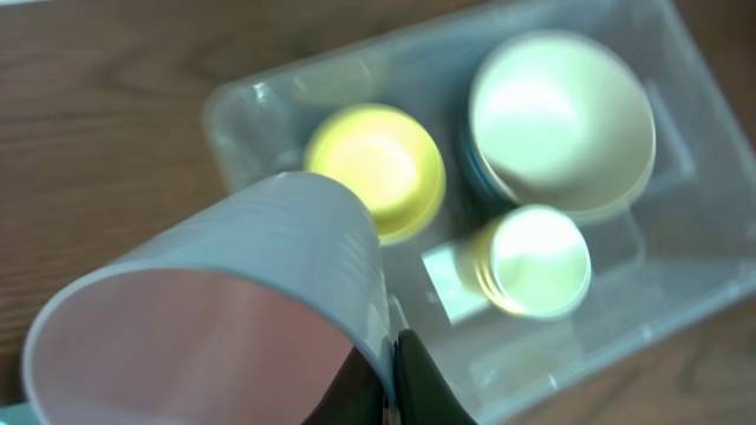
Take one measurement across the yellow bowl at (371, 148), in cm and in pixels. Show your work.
Actual size ≈ 12.8 cm
Opposite edges: (331, 116), (434, 215)
Apparent size = sqrt((434 - 331)^2 + (215 - 116)^2) = 143 px
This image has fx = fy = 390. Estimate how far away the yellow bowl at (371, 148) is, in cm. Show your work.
Distance = focal length * actual size / apparent size = 390 * 12.8 / 143 = 34.9 cm
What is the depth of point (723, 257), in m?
0.414
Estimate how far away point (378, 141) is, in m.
0.369
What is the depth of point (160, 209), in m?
0.376
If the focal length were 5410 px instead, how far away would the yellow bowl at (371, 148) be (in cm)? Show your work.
Distance = focal length * actual size / apparent size = 5410 * 12.8 / 143 = 484.3 cm
